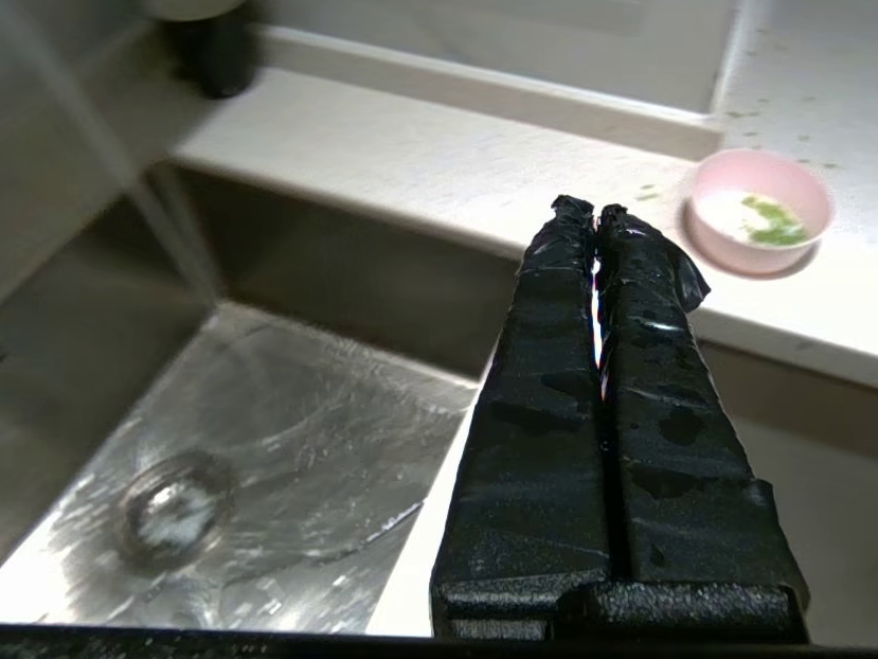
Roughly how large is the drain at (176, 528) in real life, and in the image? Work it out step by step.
Actual span ≈ 10.9 cm
Edges: (176, 456), (176, 567)
Apparent span = 567 − 456 = 111 px
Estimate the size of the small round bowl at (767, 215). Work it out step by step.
Actual span ≈ 11.6 cm
Edges: (691, 196), (825, 230)
Apparent span = √((825 − 691)² + (230 − 196)²) = 138 px
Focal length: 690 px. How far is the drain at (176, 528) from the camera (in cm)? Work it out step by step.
Distance from the camera = focal length × actual span ÷ apparent span = 690 × 10.9 ÷ 111 = 67.8 cm
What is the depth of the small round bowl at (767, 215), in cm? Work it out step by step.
Distance from the camera = focal length × actual span ÷ apparent span = 690 × 11.6 ÷ 138 = 58.0 cm
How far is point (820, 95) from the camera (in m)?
0.735
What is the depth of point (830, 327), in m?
0.537
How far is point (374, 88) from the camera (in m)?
0.723
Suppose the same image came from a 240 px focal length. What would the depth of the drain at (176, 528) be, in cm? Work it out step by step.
Distance from the camera = focal length × actual span ÷ apparent span = 240 × 10.9 ÷ 111 = 23.6 cm
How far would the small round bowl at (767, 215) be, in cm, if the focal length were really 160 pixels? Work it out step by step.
Distance from the camera = focal length × actual span ÷ apparent span = 160 × 11.6 ÷ 138 = 13.4 cm
